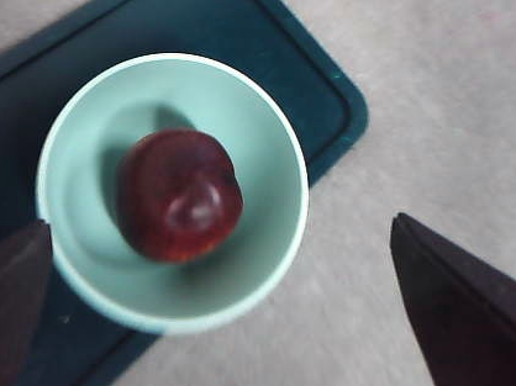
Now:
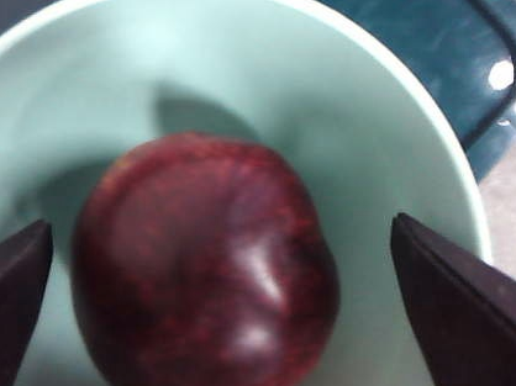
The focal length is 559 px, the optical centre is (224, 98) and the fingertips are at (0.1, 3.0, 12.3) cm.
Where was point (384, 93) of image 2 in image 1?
[267, 116]
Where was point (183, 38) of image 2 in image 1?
[172, 85]
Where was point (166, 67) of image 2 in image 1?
[161, 99]
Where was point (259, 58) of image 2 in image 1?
[207, 96]
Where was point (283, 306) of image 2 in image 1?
[216, 198]
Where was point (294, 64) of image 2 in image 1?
[226, 101]
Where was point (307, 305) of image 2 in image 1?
[228, 201]
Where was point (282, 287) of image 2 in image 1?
[217, 191]
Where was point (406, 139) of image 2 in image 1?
[276, 139]
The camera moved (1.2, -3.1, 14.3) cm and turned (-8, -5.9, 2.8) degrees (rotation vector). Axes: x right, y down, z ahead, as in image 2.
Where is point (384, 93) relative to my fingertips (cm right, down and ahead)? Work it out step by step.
Same point in image 1: (267, 116)
Lens distortion: small
Without the rotation = (267, 116) rotated by (8, 5.9, -2.8) degrees = (325, 34)
Disparity in x = 325 − 384 = -59 px
Pixels from centre = 325 − 224 = 101 px
Depth = (focal length × move right − pixels from centre × move ahead) ÷ disparity = (559 × 1.2 − 101 × 14.3) ÷ (-59) = (670.8 − 1444.3) ÷ (-59) = -773.5 ÷ (-59) = 13.1 cm
Right of the camera = (x − centre x) × depth ÷ focal length = (384 − 224) × 13.1 ÷ 559 = 3.7 cm
Down from the camera = (y − centre y) × depth ÷ focal length = (93 − 98) × 13.1 ÷ 559 = -0.1 cm
From the fingertips = (right, down, depth) − fingertips = (3.7, -0.1, 13.1) − (0.1, 3.0, 12.3) = (3.6, -3.1, 0.8) cm
Between the fingers? no
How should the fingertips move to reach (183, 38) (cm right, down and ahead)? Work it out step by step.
Same point in image 1: (172, 85)
Lens distortion: small
Without the rotation = (172, 85) rotated by (8, 5.9, -2.8) degrees = (227, 8)
Disparity in x = 227 − 183 = 44 px
Pixels from centre = 227 − 224 = 3 px
Depth = (focal length × move right − pixels from centre × move ahead) ÷ disparity = (559 × 1.2 − 3 × 14.3) ÷ 44 = (670.8 − 42.9) ÷ 44 = 627.9 ÷ 44 = 14.3 cm
Right of the camera = (x − centre x) × depth ÷ focal length = (183 − 224) × 14.3 ÷ 559 = -1.0 cm
Down from the camera = (y − centre y) × depth ÷ focal length = (38 − 98) × 14.3 ÷ 559 = -1.5 cm
From the fingertips = (right, down, depth) − fingertips = (-1.0, -1.5, 14.3) − (0.1, 3.0, 12.3) = (-1.1, -4.5, 2.0) cm
Between the fingers? no
